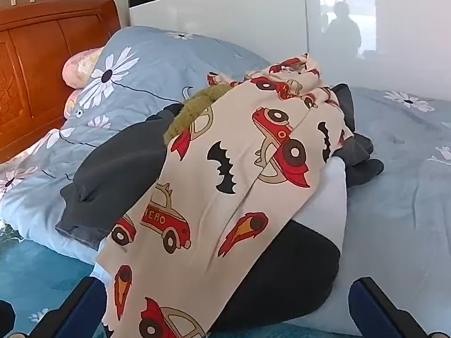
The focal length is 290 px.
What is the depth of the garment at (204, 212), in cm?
27.9
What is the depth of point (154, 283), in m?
0.26
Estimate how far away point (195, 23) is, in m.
1.39
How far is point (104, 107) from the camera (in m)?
0.78
